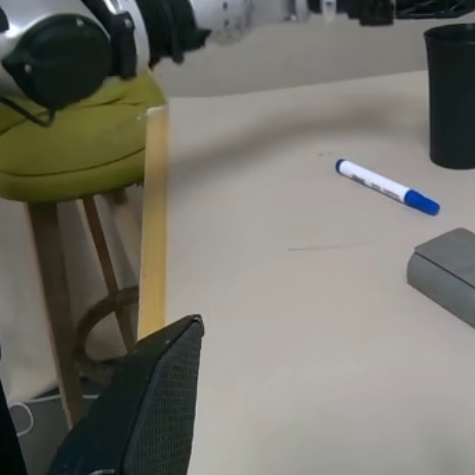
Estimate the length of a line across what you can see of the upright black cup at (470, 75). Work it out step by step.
Real size ~ 13.5 cm
Opposite edges: (470, 24), (470, 168)
Size in the image = 168 - 24 = 144 px
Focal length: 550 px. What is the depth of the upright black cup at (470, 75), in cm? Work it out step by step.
Distance from the camera = focal length * real size / size in the image = 550 * 13.5 / 144 = 51.6 cm
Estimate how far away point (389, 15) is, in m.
0.454
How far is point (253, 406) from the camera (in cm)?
30.8
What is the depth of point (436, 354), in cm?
33.2
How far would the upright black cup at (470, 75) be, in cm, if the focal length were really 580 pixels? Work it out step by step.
Distance from the camera = focal length * real size / size in the image = 580 * 13.5 / 144 = 54.4 cm
